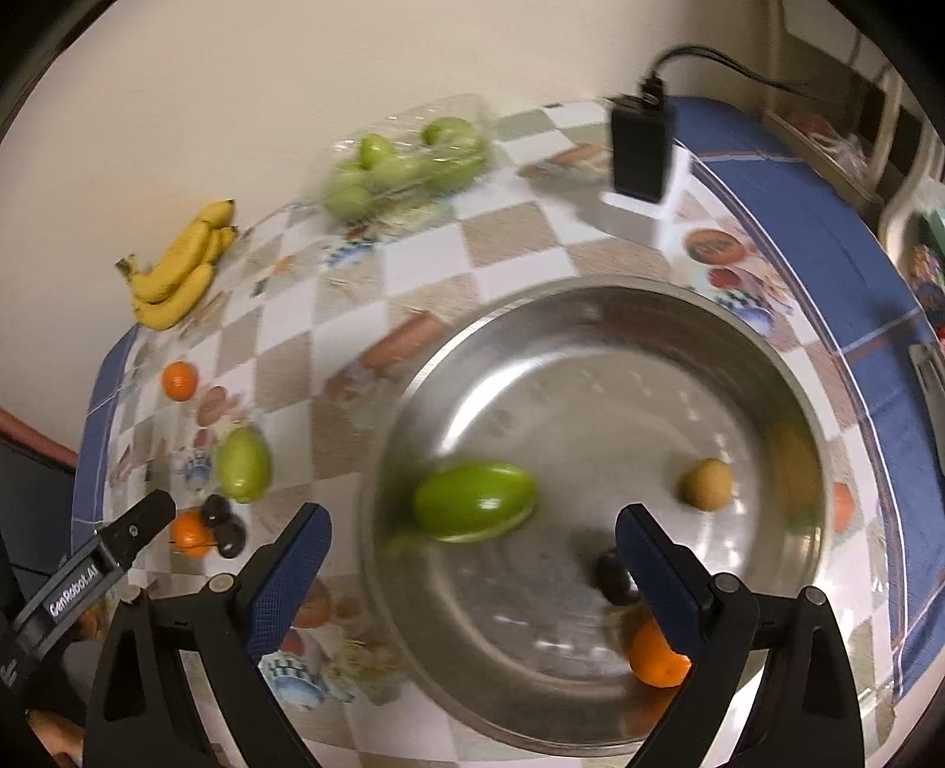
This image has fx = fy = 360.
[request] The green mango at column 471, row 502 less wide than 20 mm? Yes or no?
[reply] no
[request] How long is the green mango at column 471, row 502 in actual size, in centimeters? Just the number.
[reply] 5.7
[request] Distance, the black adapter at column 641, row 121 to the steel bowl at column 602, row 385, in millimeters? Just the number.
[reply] 159
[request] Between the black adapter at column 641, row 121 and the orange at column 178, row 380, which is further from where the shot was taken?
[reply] orange
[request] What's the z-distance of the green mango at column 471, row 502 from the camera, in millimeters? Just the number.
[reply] 155
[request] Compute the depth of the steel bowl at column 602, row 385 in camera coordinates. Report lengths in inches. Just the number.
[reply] 7.4
